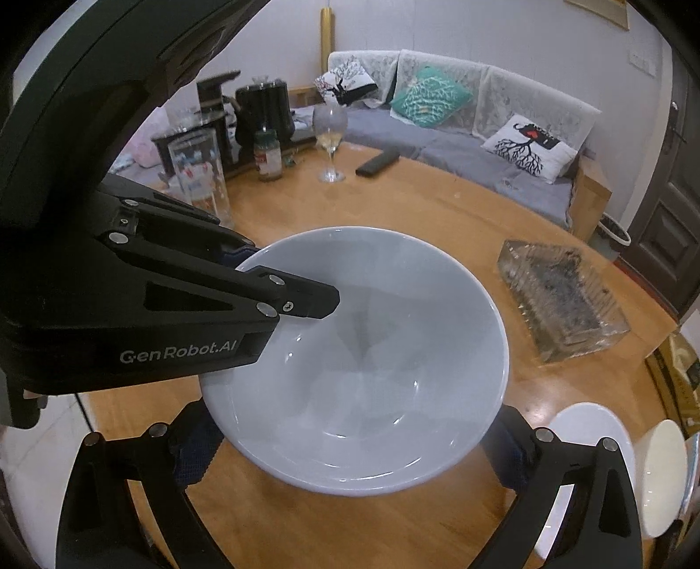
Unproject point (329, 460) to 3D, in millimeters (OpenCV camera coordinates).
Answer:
(-8, 67, 88)

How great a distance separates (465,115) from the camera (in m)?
1.207

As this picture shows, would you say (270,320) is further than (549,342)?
No

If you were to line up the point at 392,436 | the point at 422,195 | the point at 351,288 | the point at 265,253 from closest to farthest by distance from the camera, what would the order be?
the point at 392,436 < the point at 265,253 < the point at 351,288 < the point at 422,195

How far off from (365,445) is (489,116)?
161.2 cm

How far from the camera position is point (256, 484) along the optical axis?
145 mm

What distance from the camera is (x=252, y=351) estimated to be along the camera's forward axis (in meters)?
0.076

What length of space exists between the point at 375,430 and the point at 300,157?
584 millimetres

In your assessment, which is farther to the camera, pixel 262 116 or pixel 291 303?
pixel 262 116

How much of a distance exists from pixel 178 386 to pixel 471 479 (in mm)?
254

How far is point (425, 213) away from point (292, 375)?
1.116 ft

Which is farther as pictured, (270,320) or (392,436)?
(392,436)

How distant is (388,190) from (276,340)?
1.243 feet

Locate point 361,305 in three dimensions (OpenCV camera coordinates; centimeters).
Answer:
(0.6, 1.1, 15.0)

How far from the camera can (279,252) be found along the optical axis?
0.129 meters

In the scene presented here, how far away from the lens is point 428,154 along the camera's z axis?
92.6 centimetres

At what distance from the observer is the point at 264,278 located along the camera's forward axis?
3.89 inches

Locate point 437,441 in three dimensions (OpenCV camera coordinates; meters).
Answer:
(0.033, 0.059, 0.087)

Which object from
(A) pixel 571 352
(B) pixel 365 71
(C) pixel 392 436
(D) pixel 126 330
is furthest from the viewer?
(B) pixel 365 71

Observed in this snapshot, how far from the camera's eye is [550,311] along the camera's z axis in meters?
0.209

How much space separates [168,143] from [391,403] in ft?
1.676

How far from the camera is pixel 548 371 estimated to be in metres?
0.208

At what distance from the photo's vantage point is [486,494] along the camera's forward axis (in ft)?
0.448
